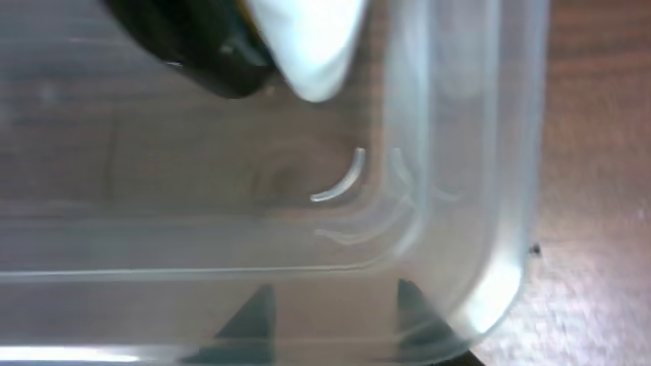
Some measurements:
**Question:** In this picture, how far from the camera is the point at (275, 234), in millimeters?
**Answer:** Around 153 mm.

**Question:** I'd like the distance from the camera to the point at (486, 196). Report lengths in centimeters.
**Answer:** Its depth is about 15.1 cm.

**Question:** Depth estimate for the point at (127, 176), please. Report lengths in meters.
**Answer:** I'd estimate 0.153 m.

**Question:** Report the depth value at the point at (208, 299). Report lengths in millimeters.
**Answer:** The camera is 157 mm from the point at (208, 299).

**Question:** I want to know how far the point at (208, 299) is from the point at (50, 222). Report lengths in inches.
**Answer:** It's about 3.3 in.

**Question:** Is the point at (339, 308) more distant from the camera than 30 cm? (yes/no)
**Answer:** no

